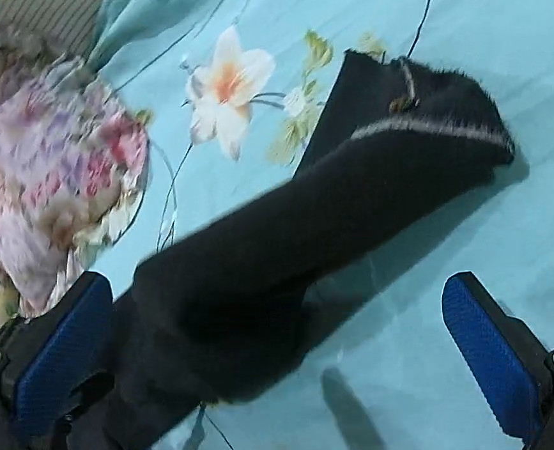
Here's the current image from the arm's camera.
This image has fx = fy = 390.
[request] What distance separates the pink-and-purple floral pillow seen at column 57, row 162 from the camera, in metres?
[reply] The camera is 0.403 m from the pink-and-purple floral pillow seen at column 57, row 162.
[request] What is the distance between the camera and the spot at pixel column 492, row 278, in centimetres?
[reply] Estimated at 13.9 cm.
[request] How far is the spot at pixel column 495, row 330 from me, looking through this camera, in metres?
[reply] 0.083 m from the camera.
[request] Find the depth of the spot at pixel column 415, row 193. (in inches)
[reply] The camera is 5.5 in from the spot at pixel column 415, row 193.
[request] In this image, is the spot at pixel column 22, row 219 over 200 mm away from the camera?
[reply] Yep.
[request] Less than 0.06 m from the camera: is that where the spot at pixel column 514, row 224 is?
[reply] Nope.
